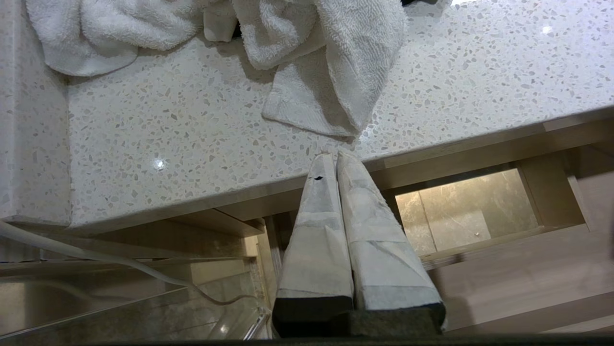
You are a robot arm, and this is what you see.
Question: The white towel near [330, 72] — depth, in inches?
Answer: 7.2

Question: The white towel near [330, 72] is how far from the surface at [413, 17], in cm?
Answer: 10.5

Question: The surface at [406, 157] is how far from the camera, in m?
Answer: 0.216

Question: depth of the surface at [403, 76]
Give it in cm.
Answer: 22.1

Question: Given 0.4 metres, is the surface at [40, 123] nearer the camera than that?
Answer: Yes.

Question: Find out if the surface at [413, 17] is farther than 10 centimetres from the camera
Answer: Yes.

